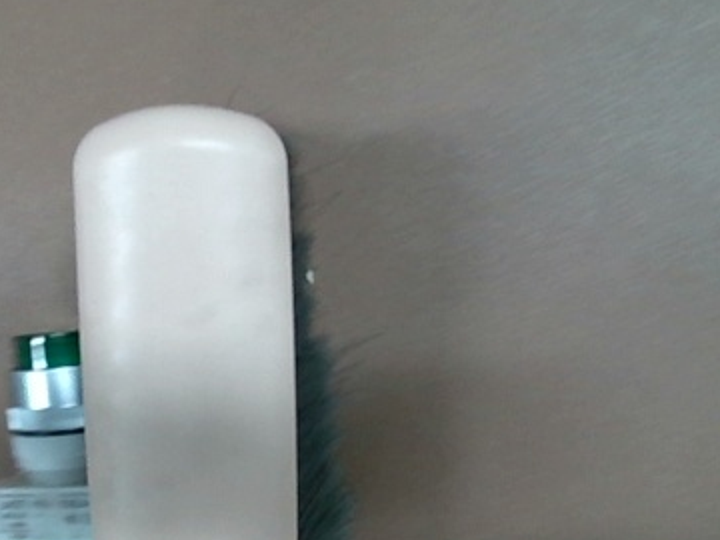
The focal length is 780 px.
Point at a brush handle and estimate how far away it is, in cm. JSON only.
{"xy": [185, 239], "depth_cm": 12.4}
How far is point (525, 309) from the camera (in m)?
0.159
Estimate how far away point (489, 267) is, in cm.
16.0
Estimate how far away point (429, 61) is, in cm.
15.8
